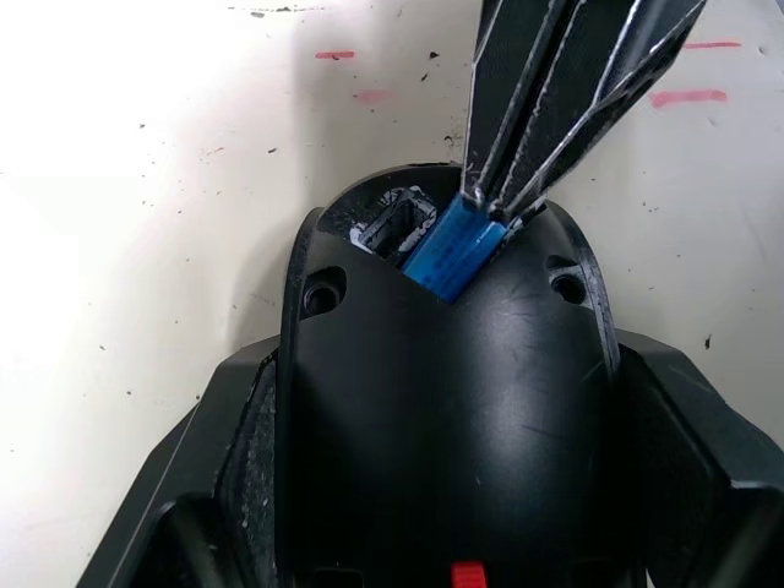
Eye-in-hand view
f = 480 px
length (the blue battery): 1.5 cm
